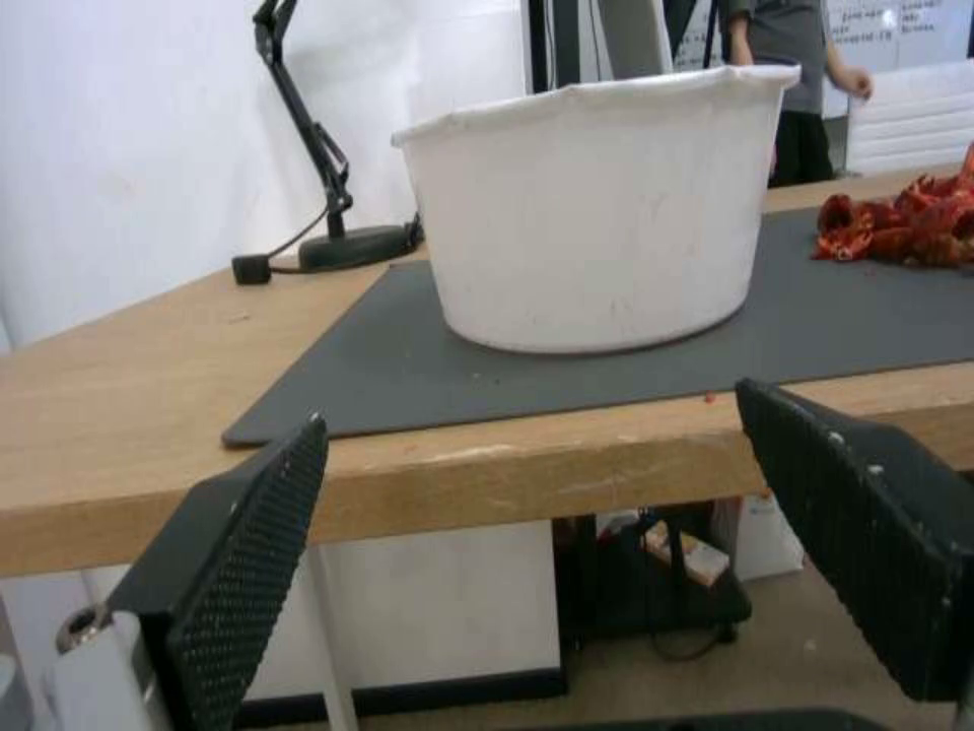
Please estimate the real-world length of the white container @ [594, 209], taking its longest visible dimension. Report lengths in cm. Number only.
17.5
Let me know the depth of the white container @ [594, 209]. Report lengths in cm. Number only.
22.3
